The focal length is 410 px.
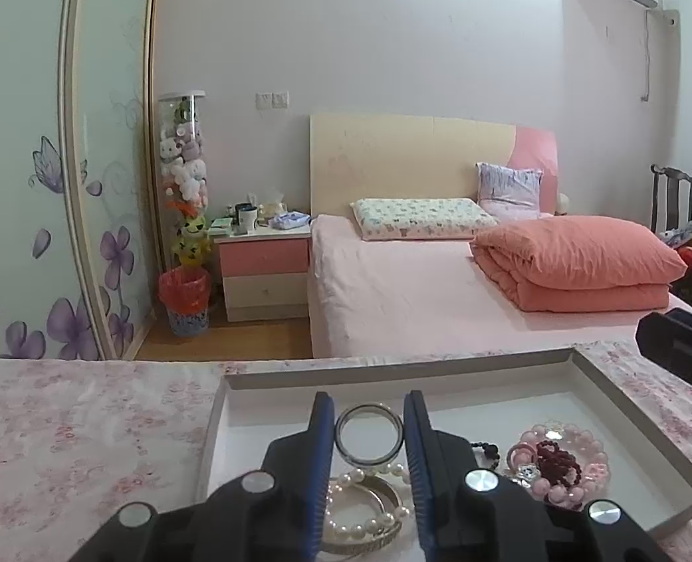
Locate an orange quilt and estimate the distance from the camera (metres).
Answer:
[577,264], 1.108 metres

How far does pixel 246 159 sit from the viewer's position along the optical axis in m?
2.11

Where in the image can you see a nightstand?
(265, 271)

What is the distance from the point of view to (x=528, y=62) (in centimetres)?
206.5

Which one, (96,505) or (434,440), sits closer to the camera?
(434,440)

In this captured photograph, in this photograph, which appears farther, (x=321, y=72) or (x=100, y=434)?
(x=321, y=72)

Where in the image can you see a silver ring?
[369, 435]

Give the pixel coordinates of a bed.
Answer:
[425,297]

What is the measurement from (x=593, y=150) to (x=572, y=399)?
2657 millimetres

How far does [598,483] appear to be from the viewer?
0.22 metres

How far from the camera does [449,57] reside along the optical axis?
2.02 m

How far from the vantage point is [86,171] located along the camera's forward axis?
1.31 metres

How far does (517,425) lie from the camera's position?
0.30 meters

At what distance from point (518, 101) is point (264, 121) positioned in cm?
148.9

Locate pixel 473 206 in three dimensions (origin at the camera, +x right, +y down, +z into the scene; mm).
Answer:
(657, -391, 2027)

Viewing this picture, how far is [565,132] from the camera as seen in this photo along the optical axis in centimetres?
223.9

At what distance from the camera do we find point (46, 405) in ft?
1.00

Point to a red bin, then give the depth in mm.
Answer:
(185, 301), 1848 mm

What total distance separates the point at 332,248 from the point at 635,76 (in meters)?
2.57

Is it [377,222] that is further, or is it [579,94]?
[579,94]

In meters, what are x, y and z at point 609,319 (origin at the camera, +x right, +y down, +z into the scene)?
(0.861, 0.117, 1.132)

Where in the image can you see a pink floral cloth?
[12,470]

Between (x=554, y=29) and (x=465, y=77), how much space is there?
0.77 m
